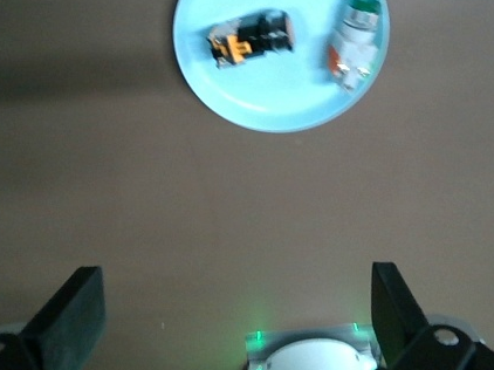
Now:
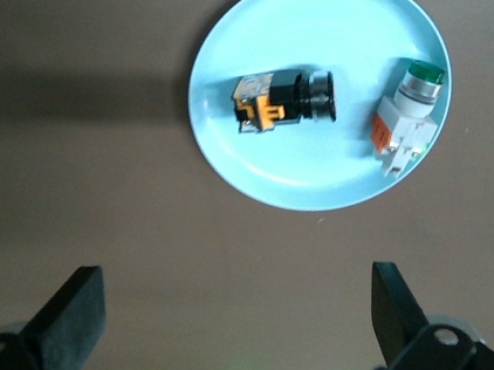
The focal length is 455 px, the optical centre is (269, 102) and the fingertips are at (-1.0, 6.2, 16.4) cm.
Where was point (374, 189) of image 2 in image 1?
[335, 108]
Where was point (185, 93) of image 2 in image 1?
[172, 42]
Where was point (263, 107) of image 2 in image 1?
[233, 44]
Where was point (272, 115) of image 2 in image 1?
[241, 50]
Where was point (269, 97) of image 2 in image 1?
[237, 36]
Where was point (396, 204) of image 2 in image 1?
[358, 121]
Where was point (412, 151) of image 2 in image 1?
[360, 71]
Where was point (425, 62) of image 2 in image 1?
out of view
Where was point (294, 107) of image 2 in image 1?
[257, 42]
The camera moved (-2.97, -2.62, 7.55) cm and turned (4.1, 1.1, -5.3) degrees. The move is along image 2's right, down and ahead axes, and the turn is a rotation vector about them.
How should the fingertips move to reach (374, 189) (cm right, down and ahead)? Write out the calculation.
In image 1: (335, 108)
Lens distortion: small
With the camera's turn undone = (335, 108) rotated by (-4.1, -1.1, 5.3) degrees = (324, 146)
Disparity in x = 324 - 374 = -50 px
Pixels from centre = 324 - 269 = 55 px
Depth = (focal length * move right - pixels from centre * move ahead) / disparity = (455 * (-2.97) - 55 * 7.55) / (-50) = (-1351.35 - 415.25) / (-50) = -1766.6 / (-50) = 35.3 cm
Right of the camera = (x - centre x) * depth / focal length = (374 - 269) * 35.3 / 455 = 8.1 cm
Down from the camera = (y - centre y) * depth / focal length = (189 - 102) * 35.3 / 455 = 6.7 cm
Offset = (right, down, depth) - fingertips = (8.1, 6.7, 35.3) - (-1.0, 6.2, 16.4) = (9.1, 0.5, 18.9) cm
Between the fingers? no
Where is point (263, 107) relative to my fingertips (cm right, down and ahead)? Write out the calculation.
In image 1: (233, 44)
Lens distortion: small
With the camera's turn undone = (233, 44) rotated by (-4.1, -1.1, 5.3) degrees = (228, 73)
Disparity in x = 228 - 263 = -35 px
Pixels from centre = 228 - 269 = -41 px
Depth = (focal length * move right - pixels from centre * move ahead) / disparity = (455 * (-2.97) - (-41) * 7.55) / (-35) = (-1351.35 - (-309.55)) / (-35) = -1041.8 / (-35) = 29.8 cm
Right of the camera = (x - centre x) * depth / focal length = (263 - 269) * 29.8 / 455 = -0.4 cm
Down from the camera = (y - centre y) * depth / focal length = (107 - 102) * 29.8 / 455 = 0.3 cm
Offset = (right, down, depth) - fingertips = (-0.4, 0.3, 29.8) - (-1.0, 6.2, 16.4) = (0.6, -5.9, 13.4) cm
Between the fingers? no
